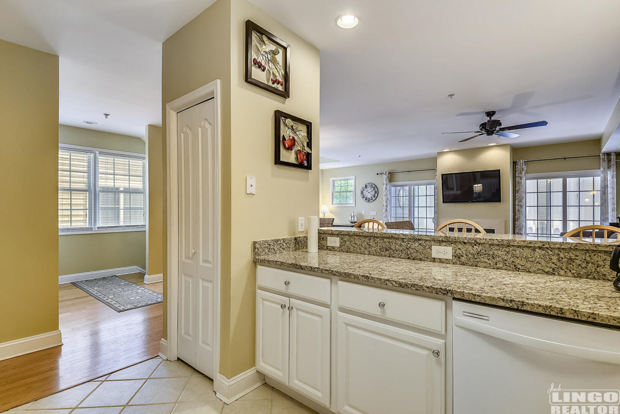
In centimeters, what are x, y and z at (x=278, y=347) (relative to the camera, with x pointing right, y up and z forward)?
(-19, -85, 187)

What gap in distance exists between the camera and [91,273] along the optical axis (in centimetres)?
497

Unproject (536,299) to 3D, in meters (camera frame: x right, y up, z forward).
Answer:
(0.81, -0.33, 1.10)

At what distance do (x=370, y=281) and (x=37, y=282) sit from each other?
2851 millimetres

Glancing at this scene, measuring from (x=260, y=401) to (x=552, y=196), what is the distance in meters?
6.79

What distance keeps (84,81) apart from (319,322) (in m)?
3.40

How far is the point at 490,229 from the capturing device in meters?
6.12

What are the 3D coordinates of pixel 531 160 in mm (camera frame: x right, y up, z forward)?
(4486, 945, 6223)

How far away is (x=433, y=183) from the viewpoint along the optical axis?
7.59 metres

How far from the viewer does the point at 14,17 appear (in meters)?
2.14

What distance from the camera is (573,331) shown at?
1.01 metres

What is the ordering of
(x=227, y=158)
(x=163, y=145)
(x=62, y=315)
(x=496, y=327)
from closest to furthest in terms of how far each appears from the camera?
1. (x=496, y=327)
2. (x=227, y=158)
3. (x=163, y=145)
4. (x=62, y=315)

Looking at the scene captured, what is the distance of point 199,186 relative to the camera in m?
2.14

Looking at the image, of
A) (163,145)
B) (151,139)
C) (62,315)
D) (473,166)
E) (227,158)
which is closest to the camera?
(227,158)

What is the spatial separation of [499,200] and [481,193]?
365 mm

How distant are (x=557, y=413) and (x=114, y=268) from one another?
595 cm

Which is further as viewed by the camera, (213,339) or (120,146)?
(120,146)

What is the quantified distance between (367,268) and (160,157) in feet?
14.6

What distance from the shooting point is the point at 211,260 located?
6.68 ft

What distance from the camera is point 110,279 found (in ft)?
16.4

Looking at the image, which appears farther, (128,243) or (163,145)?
(128,243)

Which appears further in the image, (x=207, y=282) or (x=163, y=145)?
(x=163, y=145)

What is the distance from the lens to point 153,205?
16.1 ft
